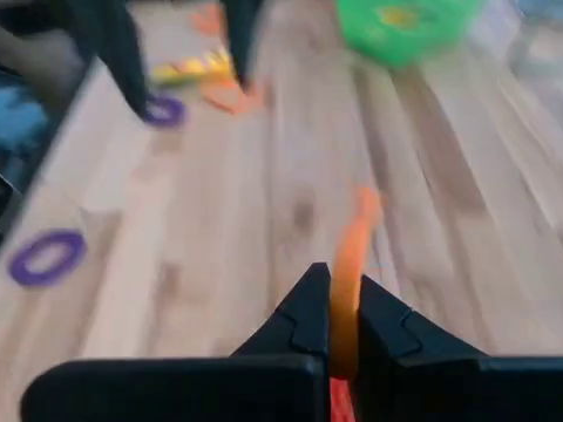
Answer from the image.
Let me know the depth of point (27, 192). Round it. Its depth is about 36cm.
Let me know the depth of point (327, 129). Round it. Its depth is about 38cm.
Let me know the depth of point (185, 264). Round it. Its depth is about 30cm.
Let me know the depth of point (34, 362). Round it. Its depth is about 26cm.
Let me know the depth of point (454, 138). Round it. Its depth is about 36cm.
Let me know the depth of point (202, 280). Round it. Its depth is about 29cm.
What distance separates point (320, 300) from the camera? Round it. About 8cm.
